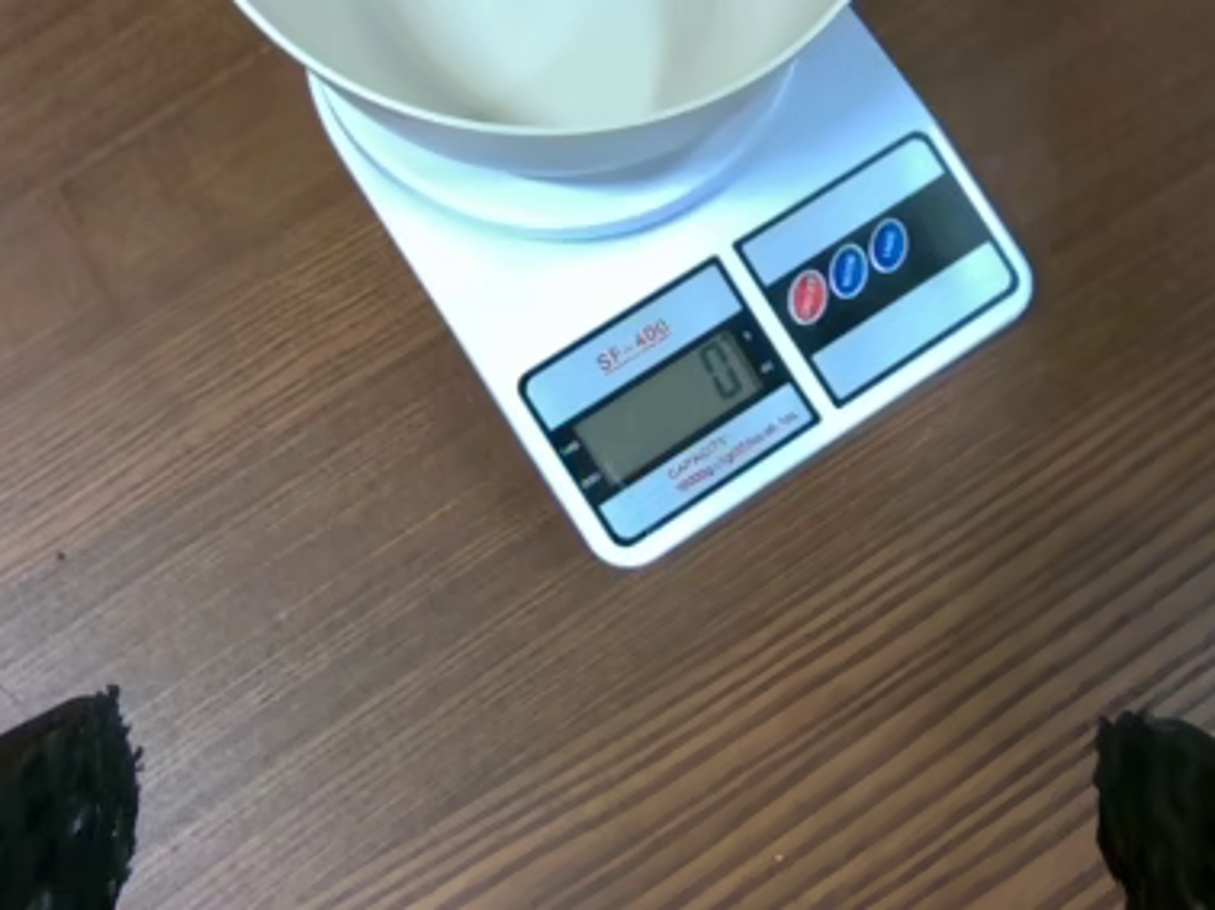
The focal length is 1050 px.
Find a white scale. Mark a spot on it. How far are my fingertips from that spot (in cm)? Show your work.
Where the fingertips would meet: at (631, 761), depth: about 9.5 cm
White scale: at (699, 307), depth: about 29.4 cm
Ahead = object depth - fingertip depth = 29.4 - 9.5 = 19.9 cm
Right of the fingertips: about 1.7 cm
Down from the fingertips: about -5.7 cm
Straight-line distance = sqrt(ahead^2 + right^2 + down^2) = sqrt(19.9^2 + 1.7^2 + (-5.7)^2) = 20.8 cm
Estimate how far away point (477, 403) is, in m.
0.309
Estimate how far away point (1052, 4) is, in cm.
34.1
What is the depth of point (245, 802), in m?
0.286
